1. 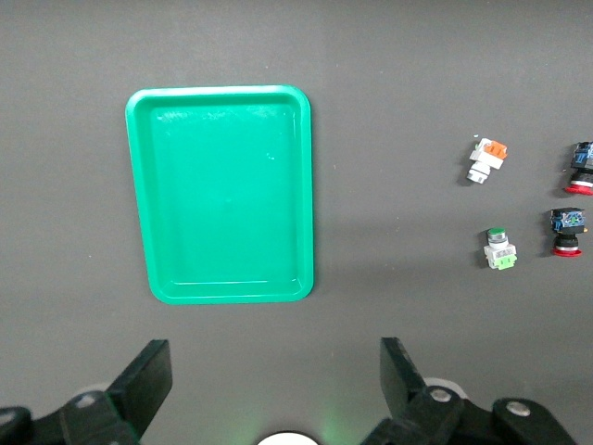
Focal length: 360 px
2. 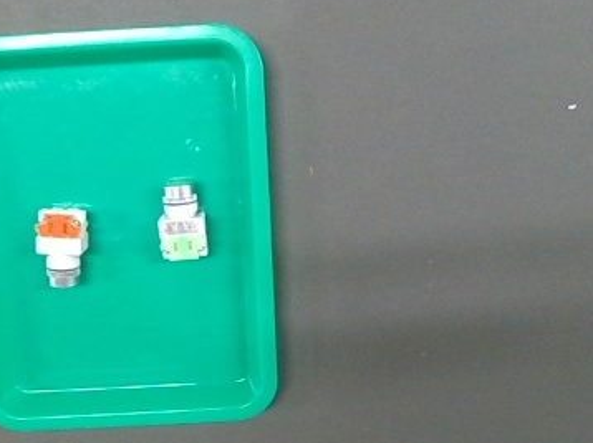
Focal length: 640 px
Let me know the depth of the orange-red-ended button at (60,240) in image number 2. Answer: Its depth is about 52.3 cm.
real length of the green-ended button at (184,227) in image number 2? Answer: 6.2 cm, roughly.
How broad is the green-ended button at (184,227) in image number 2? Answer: Just about 3.6 cm.
